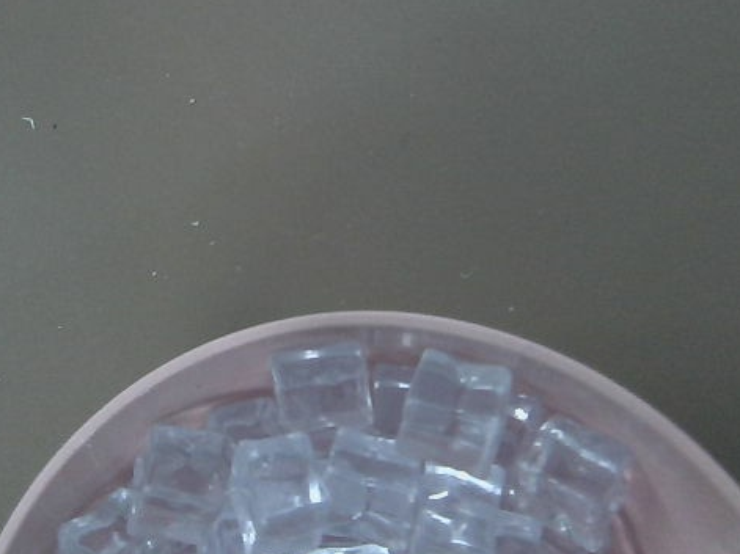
Query: Am I right that the ice at (321, 385) is wider than 0.06 meters?
Result: no
Query: Say the depth of the ice at (321, 385). I need it in metres. No need to be exact. Use a full sentence.
Result: The ice at (321, 385) is at a depth of 0.19 meters.
